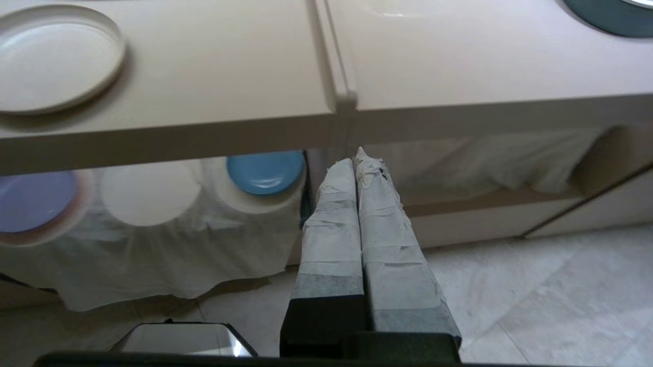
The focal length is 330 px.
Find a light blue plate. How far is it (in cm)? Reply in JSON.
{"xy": [266, 172], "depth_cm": 86.3}
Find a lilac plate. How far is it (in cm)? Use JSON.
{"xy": [37, 195], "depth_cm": 78.4}
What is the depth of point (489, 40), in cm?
55.7
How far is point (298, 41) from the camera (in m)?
0.51
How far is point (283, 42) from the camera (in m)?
0.50
